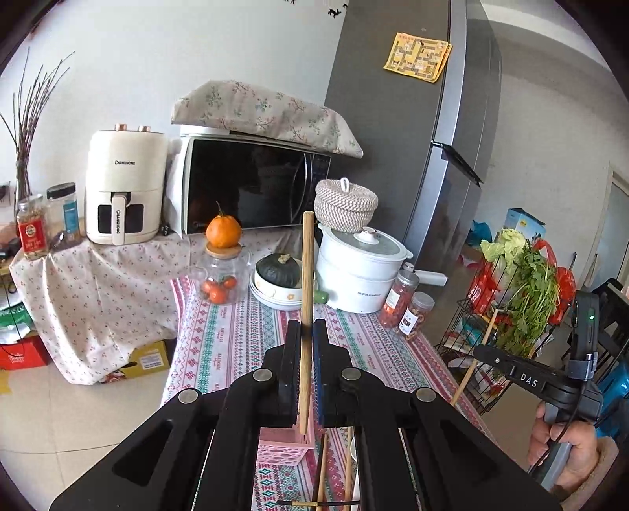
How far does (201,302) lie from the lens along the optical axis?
527mm

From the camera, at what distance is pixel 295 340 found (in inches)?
4.03

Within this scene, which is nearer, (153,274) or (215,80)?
(215,80)

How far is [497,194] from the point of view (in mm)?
2187

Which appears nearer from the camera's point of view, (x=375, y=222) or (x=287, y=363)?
(x=287, y=363)

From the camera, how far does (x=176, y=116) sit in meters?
0.35

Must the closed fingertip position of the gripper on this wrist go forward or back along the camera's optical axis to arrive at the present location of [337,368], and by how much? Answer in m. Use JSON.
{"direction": "back", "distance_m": 0.047}

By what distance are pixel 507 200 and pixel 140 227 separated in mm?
3326

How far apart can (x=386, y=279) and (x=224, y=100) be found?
56.8 centimetres

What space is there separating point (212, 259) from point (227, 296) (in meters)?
0.10

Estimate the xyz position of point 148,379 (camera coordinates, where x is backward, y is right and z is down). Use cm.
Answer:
(-58.4, -50.6, 36.2)

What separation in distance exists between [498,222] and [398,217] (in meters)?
2.50

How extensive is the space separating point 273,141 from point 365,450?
0.67 m

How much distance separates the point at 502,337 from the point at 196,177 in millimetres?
781

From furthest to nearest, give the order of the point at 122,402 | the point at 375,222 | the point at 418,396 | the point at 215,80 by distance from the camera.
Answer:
the point at 375,222, the point at 122,402, the point at 215,80, the point at 418,396

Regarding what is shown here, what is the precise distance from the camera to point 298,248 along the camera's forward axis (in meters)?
0.88

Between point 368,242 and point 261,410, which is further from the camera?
point 368,242

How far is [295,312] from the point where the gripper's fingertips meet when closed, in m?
0.46

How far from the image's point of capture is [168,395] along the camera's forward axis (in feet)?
0.99

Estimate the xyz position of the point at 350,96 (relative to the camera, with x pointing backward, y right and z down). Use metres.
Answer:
(-0.819, 0.180, -0.706)

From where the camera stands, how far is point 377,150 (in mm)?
790

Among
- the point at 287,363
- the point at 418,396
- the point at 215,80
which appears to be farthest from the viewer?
the point at 215,80

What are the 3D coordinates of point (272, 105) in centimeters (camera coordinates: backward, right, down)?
(-50.4, -8.8, -40.1)

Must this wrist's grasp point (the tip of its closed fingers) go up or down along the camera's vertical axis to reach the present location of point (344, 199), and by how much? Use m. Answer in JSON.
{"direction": "up", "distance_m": 0.192}

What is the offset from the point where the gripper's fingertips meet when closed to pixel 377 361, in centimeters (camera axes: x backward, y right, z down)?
(-35.2, 15.4, 17.4)

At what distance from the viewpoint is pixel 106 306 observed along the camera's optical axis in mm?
488

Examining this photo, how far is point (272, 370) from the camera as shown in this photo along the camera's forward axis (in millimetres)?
81
